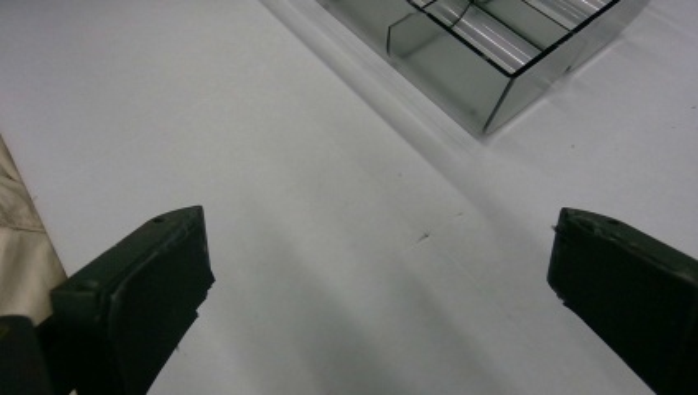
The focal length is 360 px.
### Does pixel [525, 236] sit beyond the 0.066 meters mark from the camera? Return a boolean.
true

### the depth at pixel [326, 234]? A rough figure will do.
0.15 meters

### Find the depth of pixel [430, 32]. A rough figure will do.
0.14 meters

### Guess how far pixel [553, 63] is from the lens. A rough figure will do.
0.14 meters

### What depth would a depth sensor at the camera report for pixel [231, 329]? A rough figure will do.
0.13 meters

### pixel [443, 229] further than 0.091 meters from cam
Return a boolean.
true

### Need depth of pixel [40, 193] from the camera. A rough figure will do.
0.16 meters

